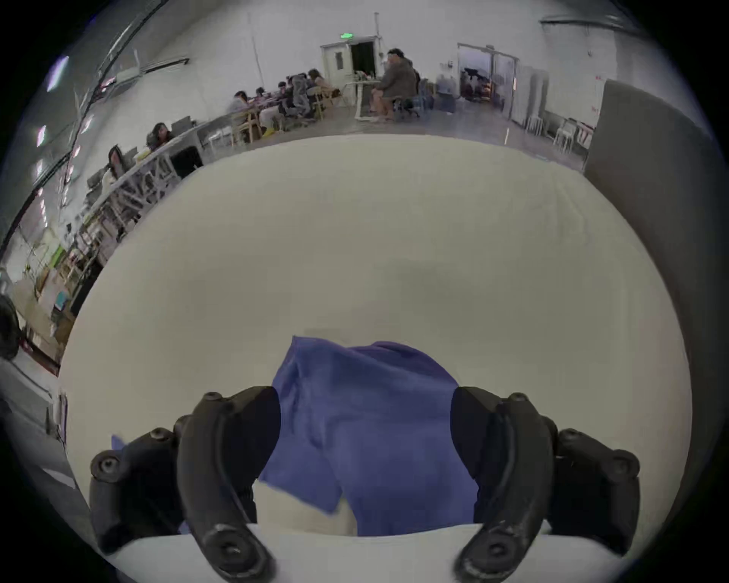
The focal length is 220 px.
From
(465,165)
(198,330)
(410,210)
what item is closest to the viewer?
(198,330)

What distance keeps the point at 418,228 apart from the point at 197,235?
0.461m

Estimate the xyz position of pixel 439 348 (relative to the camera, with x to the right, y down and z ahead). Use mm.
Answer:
(73, 55, 195)

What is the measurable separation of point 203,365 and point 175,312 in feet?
0.431

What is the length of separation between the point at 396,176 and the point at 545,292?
361 millimetres

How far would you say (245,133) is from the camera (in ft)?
10.597

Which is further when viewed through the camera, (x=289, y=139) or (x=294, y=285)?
(x=289, y=139)

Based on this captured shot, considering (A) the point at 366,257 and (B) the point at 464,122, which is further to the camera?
(B) the point at 464,122

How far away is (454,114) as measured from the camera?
3585 millimetres

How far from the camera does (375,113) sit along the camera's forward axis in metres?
2.917

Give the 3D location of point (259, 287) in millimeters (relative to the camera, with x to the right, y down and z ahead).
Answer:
(-140, -6, 265)

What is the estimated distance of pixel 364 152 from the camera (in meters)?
0.542

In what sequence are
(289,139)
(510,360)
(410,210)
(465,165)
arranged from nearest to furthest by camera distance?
(510,360)
(410,210)
(465,165)
(289,139)

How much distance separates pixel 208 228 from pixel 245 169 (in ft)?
1.246

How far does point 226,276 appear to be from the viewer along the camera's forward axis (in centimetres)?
28.5

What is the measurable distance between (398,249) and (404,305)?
0.088 m

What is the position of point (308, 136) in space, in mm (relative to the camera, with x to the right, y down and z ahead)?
(-878, -2421, 2730)

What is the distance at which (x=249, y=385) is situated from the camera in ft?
0.620

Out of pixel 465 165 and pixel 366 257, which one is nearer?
pixel 366 257

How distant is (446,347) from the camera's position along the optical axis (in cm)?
19.5

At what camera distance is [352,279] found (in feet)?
0.842

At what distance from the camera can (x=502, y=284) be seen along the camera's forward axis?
23.1 centimetres

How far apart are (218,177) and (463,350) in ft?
3.041
